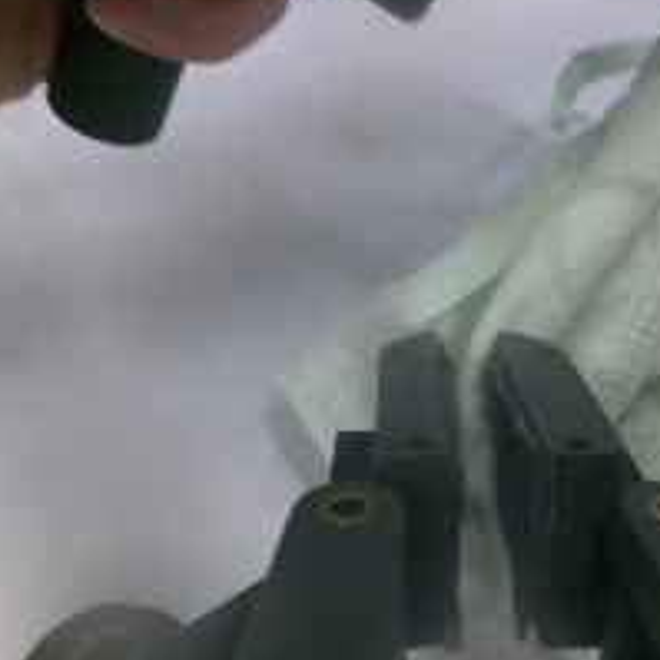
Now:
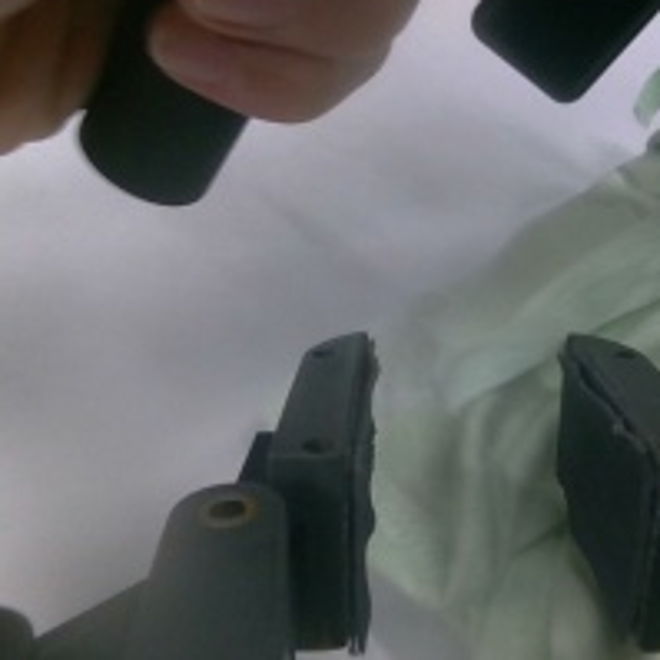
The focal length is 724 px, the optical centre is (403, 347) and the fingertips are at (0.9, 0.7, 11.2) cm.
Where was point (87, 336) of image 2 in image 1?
[77, 307]
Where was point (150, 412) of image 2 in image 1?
[143, 377]
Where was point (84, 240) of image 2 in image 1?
[68, 220]
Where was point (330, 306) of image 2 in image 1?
[299, 264]
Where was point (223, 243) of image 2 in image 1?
[191, 211]
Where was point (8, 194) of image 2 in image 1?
out of view
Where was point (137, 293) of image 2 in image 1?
[119, 265]
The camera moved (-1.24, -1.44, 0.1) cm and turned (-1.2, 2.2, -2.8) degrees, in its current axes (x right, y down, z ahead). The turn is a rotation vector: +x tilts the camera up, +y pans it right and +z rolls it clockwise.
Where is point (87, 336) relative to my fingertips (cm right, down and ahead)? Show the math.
Same point in image 1: (77, 307)
Lens distortion: small
Without the rotation = (77, 307) rotated by (1.2, -2.2, 2.8) degrees = (45, 274)
Parallax in y = 274 - 336 = -62 px
Pixels from centre = 274 - 347 = -73 px
Depth = (focal length × move down - pixels from centre × move ahead) / parallax = (724 × (-1.44) - (-73) × 0.1) / (-62) = (-1042.56 - (-7.3)) / (-62) = -1035.26 / (-62) = 16.7 cm
Right of the camera = (x - centre x) × depth / focal length = (87 - 403) × 16.7 / 724 = -7.3 cm
Down from the camera = (y - centre y) × depth / focal length = (336 - 347) × 16.7 / 724 = -0.3 cm
From the fingertips = (right, down, depth) - fingertips = (-7.3, -0.3, 16.7) - (0.9, 0.7, 11.2) = (-8.2, -1.0, 5.5) cm
Would closing now pinch that exact spot? no
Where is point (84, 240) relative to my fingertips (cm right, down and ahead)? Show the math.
Same point in image 1: (68, 220)
Lens distortion: small
Without the rotation = (68, 220) rotated by (1.2, -2.2, 2.8) degrees = (39, 184)
Parallax in y = 184 - 240 = -56 px
Pixels from centre = 184 - 347 = -163 px
Depth = (focal length × move down - pixels from centre × move ahead) / parallax = (724 × (-1.44) - (-163) × 0.1) / (-56) = (-1042.56 - (-16.3)) / (-56) = -1026.26 / (-56) = 18.3 cm
Right of the camera = (x - centre x) × depth / focal length = (84 - 403) × 18.3 / 724 = -8.1 cm
Down from the camera = (y - centre y) × depth / focal length = (240 - 347) × 18.3 / 724 = -2.7 cm
From the fingertips = (right, down, depth) - fingertips = (-8.1, -2.7, 18.3) - (0.9, 0.7, 11.2) = (-9.0, -3.4, 7.1) cm
Would closing now pinch that exact spot? no
